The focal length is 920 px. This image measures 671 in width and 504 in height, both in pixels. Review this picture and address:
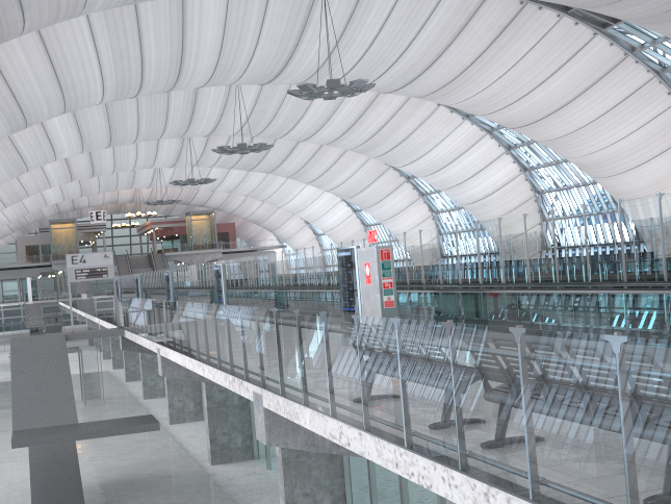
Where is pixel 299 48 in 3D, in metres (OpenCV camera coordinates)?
(-1.84, -10.22, 46.54)

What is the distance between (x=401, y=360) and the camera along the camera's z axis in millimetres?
7407

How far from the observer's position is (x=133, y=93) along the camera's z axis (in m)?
47.8

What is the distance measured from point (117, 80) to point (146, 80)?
5.43ft

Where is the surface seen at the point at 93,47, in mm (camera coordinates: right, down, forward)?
(-10995, -9266, 41584)

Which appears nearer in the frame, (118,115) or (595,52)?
(595,52)

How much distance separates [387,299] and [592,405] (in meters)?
12.4

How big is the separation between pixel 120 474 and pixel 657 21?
27.8 meters

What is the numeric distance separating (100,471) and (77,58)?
64.5 feet

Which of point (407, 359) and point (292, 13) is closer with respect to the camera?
point (407, 359)

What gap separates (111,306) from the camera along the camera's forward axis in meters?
33.5

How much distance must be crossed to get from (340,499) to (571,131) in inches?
1437

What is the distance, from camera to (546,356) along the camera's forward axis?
5.33 metres

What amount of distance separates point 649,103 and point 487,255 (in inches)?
1415

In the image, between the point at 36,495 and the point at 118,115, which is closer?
the point at 36,495

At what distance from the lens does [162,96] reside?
6023 cm

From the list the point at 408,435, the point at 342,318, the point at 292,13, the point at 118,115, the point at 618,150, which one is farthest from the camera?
the point at 118,115

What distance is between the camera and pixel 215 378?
49.6 feet

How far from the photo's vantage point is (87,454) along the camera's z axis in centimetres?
3502

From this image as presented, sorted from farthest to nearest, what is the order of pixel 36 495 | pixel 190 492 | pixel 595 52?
pixel 595 52 → pixel 190 492 → pixel 36 495

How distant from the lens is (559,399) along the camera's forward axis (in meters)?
5.23

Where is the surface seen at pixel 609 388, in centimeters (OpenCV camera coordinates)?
(140, 70, 478)

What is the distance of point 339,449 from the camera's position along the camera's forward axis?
40.7 ft
